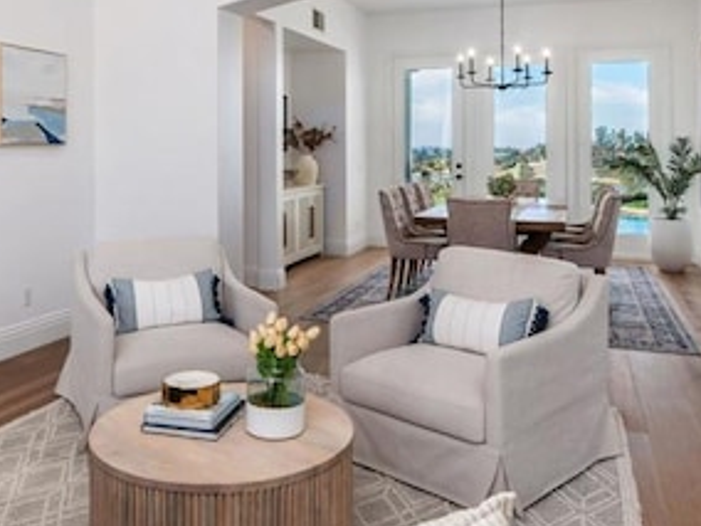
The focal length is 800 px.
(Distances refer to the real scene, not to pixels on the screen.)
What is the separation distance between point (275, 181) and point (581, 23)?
4.34 metres

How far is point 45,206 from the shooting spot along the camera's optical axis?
507 cm

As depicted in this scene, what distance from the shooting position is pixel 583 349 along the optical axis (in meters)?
3.18

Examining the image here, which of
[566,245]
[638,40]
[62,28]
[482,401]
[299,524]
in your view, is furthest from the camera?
[638,40]

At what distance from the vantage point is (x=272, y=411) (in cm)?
230

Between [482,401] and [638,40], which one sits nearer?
[482,401]

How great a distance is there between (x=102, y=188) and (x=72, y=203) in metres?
0.28

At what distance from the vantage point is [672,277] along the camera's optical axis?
822 cm

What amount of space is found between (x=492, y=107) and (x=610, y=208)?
12.9 ft

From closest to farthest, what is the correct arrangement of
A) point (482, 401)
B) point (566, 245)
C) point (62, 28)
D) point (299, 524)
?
point (299, 524) → point (482, 401) → point (62, 28) → point (566, 245)

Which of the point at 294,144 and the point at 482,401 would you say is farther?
the point at 294,144

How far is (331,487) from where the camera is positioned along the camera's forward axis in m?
2.19

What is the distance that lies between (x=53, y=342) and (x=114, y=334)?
203 centimetres

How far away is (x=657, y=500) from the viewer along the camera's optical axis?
305 centimetres

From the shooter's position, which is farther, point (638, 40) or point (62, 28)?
point (638, 40)

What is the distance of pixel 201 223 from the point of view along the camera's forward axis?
5401mm

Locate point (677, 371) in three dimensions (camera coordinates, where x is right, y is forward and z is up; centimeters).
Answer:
(186, 475, -61)

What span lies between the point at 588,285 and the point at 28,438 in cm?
249

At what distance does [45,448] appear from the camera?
11.0 ft

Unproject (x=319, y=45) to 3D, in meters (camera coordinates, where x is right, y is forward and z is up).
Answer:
(-0.36, 8.81, 2.41)

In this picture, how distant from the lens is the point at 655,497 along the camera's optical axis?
307 cm

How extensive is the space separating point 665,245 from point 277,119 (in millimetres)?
4248

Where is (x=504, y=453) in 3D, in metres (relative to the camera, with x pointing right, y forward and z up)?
(0.52, 2.79, -0.64)
